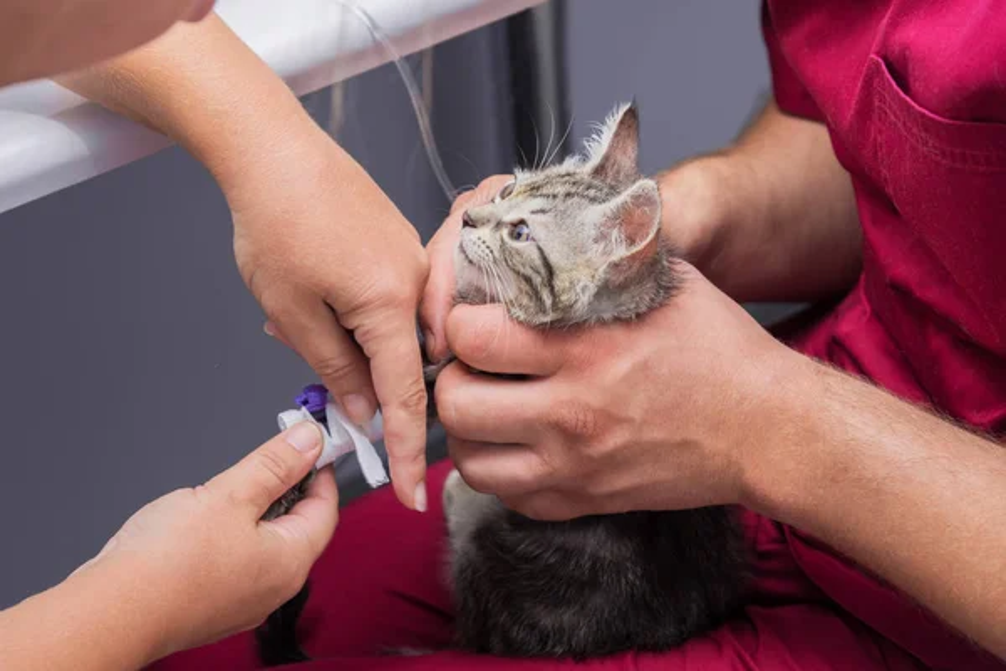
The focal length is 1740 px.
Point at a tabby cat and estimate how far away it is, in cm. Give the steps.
Pixel: (585, 559)
Endpoints: (565, 655), (616, 111)
Span in pixels = √((616 - 565)² + (655 - 111)²) = 546 px
Actual span ≈ 21.9 cm
Depth = focal length · actual span / span in pixels = 1740 · 21.9 / 546 = 69.8 cm
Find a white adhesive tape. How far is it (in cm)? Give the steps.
Pixel: (344, 440)
Endpoints: (289, 410), (389, 478)
Span in pixels = √((389 - 289)² + (478 - 410)²) = 121 px
Actual span ≈ 4.6 cm
Depth = focal length · actual span / span in pixels = 1740 · 4.6 / 121 = 66.1 cm
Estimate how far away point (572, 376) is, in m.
0.64
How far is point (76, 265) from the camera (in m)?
0.77
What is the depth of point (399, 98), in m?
0.87
